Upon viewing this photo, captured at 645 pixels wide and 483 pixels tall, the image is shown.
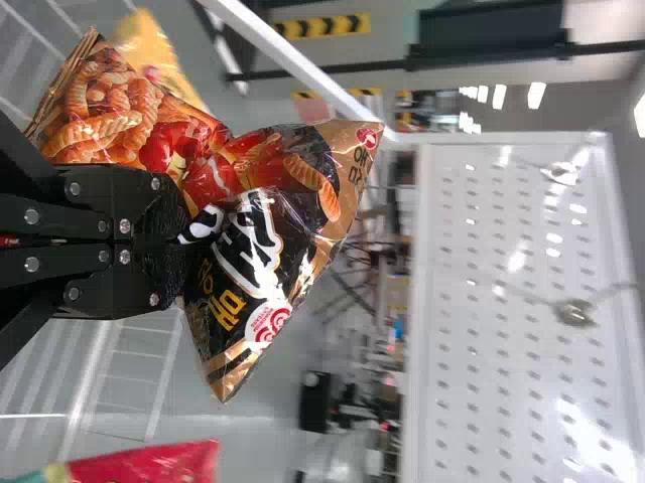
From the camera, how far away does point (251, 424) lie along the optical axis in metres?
3.073

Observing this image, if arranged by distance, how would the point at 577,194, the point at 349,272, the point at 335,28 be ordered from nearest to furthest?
1. the point at 577,194
2. the point at 335,28
3. the point at 349,272

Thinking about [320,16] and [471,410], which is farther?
[320,16]

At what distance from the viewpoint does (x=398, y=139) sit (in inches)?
18.02

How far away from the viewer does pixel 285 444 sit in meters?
3.641

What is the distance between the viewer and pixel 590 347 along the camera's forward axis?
13.21 inches

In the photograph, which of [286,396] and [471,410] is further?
[286,396]

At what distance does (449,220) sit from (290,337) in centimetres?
364.8

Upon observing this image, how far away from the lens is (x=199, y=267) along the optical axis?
0.156 metres

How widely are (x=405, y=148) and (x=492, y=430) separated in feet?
0.987

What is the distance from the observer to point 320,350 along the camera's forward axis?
466.3cm

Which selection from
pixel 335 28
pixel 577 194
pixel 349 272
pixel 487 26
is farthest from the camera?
pixel 349 272

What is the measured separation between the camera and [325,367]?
15.750 feet

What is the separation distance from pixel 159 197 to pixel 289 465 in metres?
4.177

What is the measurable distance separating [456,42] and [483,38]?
0.440 ft

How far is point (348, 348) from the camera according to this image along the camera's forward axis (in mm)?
5792

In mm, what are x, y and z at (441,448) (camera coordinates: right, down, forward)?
(96, 176, 330)

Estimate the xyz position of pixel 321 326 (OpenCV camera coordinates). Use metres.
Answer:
(-0.059, 1.042, 4.725)

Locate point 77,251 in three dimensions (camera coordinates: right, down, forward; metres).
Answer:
(-0.070, 0.003, 0.111)

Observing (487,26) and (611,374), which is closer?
(611,374)

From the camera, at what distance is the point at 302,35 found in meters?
2.906

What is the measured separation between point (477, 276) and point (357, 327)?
5.785 m
